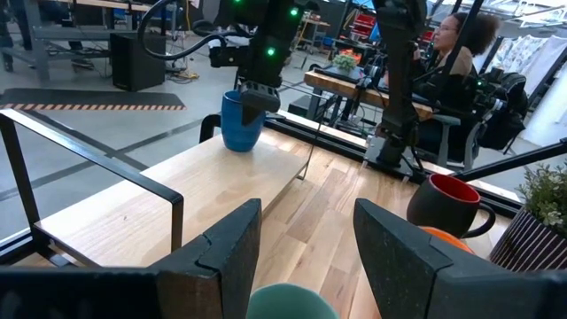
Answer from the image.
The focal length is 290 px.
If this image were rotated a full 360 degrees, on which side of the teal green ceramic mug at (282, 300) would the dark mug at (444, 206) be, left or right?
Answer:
right
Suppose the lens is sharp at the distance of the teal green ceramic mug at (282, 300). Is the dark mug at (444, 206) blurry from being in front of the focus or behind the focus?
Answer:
behind the focus
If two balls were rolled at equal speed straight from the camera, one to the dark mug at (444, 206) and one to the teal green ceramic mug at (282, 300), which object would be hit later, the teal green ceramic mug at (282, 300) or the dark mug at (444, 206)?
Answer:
the dark mug
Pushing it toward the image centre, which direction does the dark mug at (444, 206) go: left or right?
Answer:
left
